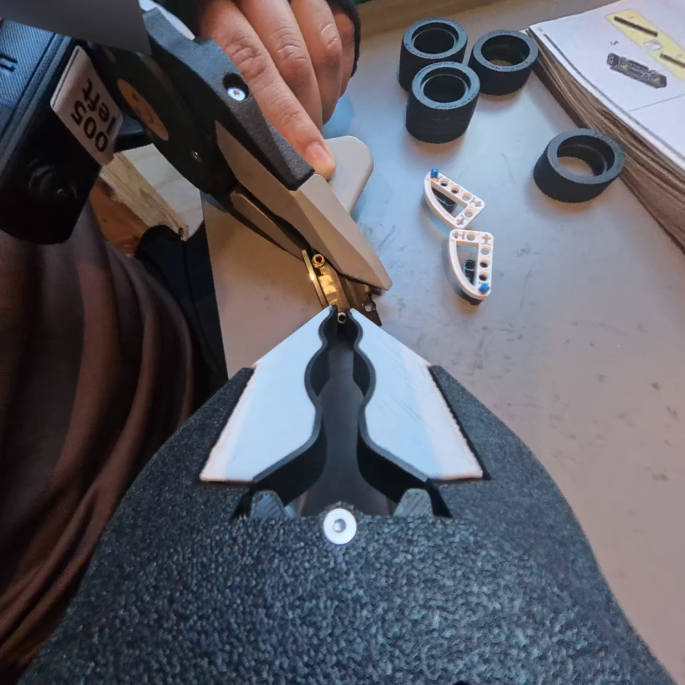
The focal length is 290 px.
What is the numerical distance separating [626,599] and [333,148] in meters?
0.240

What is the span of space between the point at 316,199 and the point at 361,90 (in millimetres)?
157

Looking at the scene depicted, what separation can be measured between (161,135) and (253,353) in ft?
0.393

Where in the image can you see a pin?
(341, 317)

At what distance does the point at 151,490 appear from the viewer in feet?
0.199

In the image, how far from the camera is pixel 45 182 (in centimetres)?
11.9

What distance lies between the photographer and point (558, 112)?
0.195m

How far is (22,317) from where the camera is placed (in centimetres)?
13.9

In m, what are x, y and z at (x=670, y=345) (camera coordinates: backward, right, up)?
(-0.148, 0.169, -0.001)

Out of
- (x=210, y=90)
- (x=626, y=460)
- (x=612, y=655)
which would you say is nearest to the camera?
(x=612, y=655)

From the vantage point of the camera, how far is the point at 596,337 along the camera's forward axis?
0.152 meters

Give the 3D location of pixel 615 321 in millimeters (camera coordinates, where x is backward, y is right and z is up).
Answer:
(-153, 146, 11)

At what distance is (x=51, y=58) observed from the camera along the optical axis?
0.111 meters

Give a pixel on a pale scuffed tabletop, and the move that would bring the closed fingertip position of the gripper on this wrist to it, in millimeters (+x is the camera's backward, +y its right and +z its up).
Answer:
(519, 370), offset (2, 93, -29)

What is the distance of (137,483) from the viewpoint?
62mm

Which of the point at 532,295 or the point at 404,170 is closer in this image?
the point at 532,295

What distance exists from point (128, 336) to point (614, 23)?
39.3 centimetres

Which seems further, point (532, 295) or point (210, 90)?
point (532, 295)

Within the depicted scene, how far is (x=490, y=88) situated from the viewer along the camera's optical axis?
201 mm
